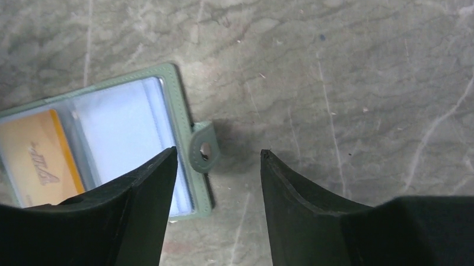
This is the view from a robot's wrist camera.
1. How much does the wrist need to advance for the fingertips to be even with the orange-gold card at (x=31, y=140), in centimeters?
around 2.5 centimeters
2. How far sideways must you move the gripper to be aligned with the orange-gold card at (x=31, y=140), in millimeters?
left by 134 millimeters
